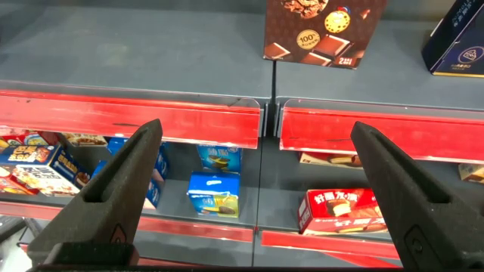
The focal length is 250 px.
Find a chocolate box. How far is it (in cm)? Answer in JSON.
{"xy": [325, 30], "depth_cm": 21.2}
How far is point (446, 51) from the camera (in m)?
0.213
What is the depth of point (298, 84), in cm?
22.7
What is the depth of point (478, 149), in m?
0.215
